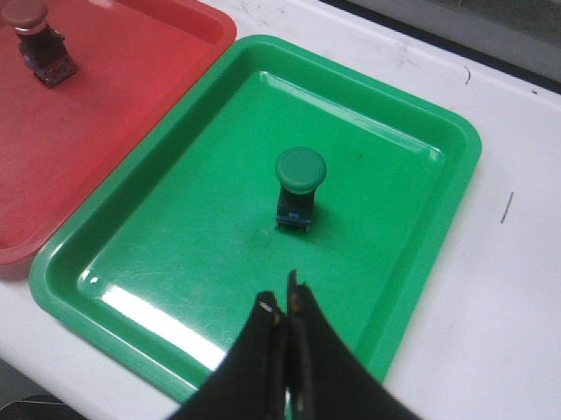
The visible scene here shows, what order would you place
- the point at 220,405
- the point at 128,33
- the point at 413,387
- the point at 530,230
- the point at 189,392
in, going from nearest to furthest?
the point at 220,405 → the point at 189,392 → the point at 413,387 → the point at 530,230 → the point at 128,33

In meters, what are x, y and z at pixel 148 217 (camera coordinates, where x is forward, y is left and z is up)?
(0.384, 0.112, -0.006)

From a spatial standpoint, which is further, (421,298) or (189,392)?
(421,298)

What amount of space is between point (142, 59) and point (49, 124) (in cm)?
11.6

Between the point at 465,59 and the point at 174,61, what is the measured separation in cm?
31.5

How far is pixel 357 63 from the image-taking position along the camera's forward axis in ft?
1.600

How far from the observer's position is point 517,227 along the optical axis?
399 millimetres

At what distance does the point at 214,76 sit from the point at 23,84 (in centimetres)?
19.1

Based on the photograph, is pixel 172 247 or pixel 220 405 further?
pixel 172 247

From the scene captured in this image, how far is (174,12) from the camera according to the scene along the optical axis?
0.484 m

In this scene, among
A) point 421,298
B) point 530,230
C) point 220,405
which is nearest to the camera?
point 220,405

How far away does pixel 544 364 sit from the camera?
0.343 metres

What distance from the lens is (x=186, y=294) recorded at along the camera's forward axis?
1.154 feet

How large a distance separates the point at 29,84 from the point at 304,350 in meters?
0.467

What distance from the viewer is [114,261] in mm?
362

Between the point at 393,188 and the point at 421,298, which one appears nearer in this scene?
the point at 421,298

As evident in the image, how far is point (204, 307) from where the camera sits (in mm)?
348

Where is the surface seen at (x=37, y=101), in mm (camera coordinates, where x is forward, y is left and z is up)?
(437, 236, 106)

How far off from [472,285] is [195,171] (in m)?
0.254

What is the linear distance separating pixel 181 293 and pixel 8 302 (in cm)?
12.7

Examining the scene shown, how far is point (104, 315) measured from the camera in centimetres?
33.7

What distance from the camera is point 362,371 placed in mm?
77

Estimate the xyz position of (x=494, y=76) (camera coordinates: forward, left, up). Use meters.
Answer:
(0.487, -0.229, 0.143)
